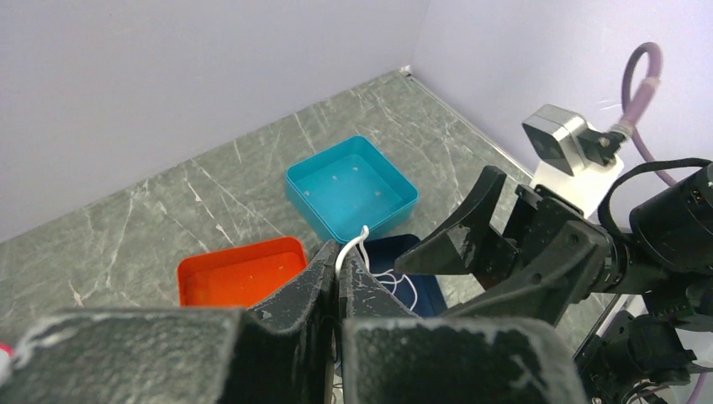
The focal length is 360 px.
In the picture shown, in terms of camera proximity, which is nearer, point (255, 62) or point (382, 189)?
point (255, 62)

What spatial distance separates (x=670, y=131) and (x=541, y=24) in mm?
298

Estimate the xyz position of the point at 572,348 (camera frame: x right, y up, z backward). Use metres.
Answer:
(0.361, -0.240, -0.598)

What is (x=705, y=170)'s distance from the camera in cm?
23.3

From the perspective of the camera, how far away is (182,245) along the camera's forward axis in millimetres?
597

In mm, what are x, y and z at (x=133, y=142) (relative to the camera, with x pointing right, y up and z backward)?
(-367, 102, -594)

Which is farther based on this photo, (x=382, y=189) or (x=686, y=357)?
(x=382, y=189)

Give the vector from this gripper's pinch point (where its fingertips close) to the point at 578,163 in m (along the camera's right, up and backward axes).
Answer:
(0.158, 0.045, -0.097)

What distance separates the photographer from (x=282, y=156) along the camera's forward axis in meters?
0.735

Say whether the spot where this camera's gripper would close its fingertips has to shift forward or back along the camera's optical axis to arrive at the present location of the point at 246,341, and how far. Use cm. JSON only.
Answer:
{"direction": "back", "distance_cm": 11.2}

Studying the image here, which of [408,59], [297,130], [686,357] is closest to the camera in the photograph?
[686,357]

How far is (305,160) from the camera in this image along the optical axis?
0.673m

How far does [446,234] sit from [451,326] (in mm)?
277

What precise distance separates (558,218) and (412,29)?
2.549 feet

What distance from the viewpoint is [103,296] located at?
20.98 inches

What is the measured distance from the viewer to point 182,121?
0.629 m

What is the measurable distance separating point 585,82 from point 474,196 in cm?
55.8

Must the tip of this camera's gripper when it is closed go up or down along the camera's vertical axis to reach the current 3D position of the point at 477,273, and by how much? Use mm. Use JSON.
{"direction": "down", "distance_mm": 44}

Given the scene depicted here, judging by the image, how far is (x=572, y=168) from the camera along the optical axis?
0.247 meters

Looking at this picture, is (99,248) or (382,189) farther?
(382,189)

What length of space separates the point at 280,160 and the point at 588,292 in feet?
1.950

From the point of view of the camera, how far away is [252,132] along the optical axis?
0.757 m

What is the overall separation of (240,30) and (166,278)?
41.1 centimetres

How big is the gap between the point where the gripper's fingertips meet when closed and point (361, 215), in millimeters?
531

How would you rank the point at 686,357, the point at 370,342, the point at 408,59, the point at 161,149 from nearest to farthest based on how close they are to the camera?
the point at 370,342 < the point at 686,357 < the point at 161,149 < the point at 408,59

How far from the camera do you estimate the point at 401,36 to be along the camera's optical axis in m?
0.879

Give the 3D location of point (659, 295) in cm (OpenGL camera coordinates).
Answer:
(25.2, -7.6, -29.7)
